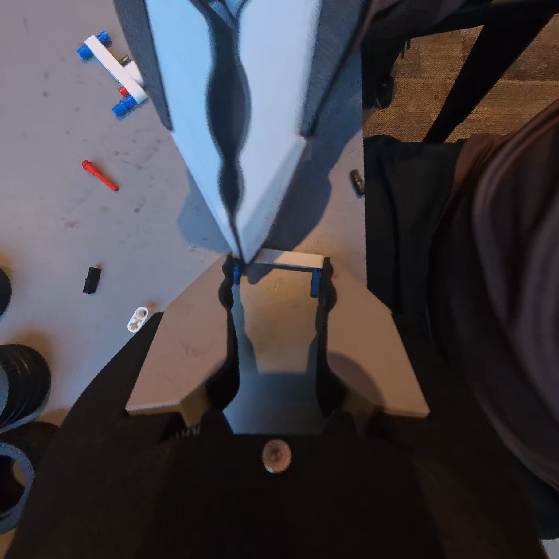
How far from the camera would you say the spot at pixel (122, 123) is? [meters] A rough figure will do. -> 0.16 meters
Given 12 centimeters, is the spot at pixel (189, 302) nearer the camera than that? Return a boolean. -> true
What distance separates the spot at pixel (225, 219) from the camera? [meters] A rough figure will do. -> 0.12 meters
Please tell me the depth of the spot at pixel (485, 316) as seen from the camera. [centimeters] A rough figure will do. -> 18 centimeters
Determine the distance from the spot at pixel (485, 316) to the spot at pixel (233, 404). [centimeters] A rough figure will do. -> 19 centimeters
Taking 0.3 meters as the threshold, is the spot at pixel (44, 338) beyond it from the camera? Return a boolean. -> false
